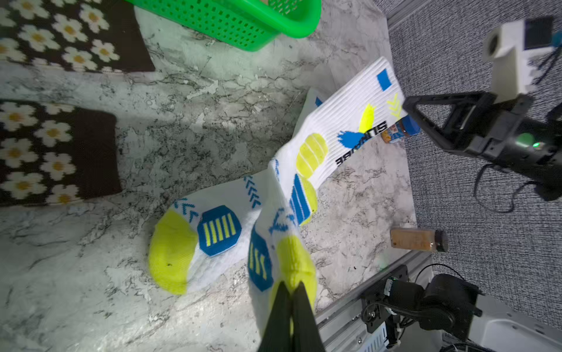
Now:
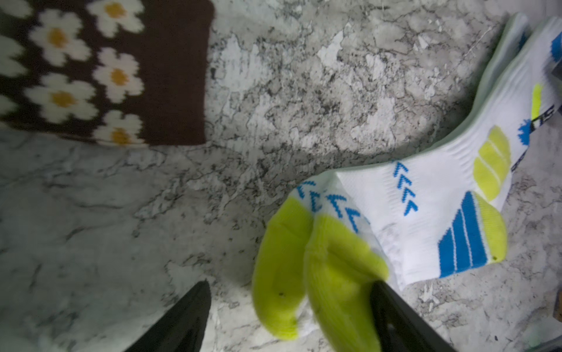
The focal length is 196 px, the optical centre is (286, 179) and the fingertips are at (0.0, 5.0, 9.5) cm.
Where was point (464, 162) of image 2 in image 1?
[290, 160]
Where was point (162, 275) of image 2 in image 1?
[103, 277]
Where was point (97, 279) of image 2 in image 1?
[55, 289]
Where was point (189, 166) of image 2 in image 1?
[112, 207]
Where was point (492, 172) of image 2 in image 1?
[306, 162]
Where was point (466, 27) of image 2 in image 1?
[284, 95]
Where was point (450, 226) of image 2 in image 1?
[290, 197]
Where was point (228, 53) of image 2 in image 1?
[129, 138]
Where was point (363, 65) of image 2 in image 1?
[221, 128]
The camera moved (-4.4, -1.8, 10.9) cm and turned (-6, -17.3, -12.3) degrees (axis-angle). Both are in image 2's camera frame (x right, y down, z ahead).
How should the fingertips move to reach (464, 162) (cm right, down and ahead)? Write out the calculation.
Match in image 1: (290, 160)
Lens distortion: small
Without the rotation = (290, 160) rotated by (6, 17.3, 12.3) degrees = (358, 145)
Disparity in x = 358 − 464 = -106 px
Pixels from centre = 358 − 286 = 72 px
Depth = (focal length × move right − pixels from centre × move ahead) / disparity = (196 × (-4.4) − 72 × 10.9) / (-106) = (-862.4 − 784.8) / (-106) = -1647.2 / (-106) = 15.5 cm
Right of the camera = (x − centre x) × depth / focal length = (464 − 286) × 15.5 / 196 = 14.1 cm
Down from the camera = (y − centre y) × depth / focal length = (162 − 179) × 15.5 / 196 = -1.3 cm
Offset = (right, down, depth) − fingertips = (14.1, -1.3, 15.5) − (0.0, 5.0, 9.5) = (14.1, -6.3, 6.0) cm
Would closing now pinch that exact spot? no
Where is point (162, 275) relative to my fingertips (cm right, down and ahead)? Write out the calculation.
Match in image 1: (103, 277)
Lens distortion: small
Without the rotation = (103, 277) rotated by (6, 17.3, 12.3) degrees = (185, 210)
Disparity in y = 210 − 275 = -65 px
Pixels from centre = 210 − 179 = 31 px
Depth = (focal length × move down − pixels from centre × move ahead) / disparity = (196 × (-1.8) − 31 × 10.9) / (-65) = (-352.8 − 337.9) / (-65) = -690.7 / (-65) = 10.6 cm
Right of the camera ≈ -6.8 cm
Down from the camera ≈ 4.8 cm
Offset = (right, down, depth) − fingertips = (-6.8, 4.8, 10.6) − (0.0, 5.0, 9.5) = (-6.8, -0.2, 1.1) cm
Would closing now pinch that exact spot? no
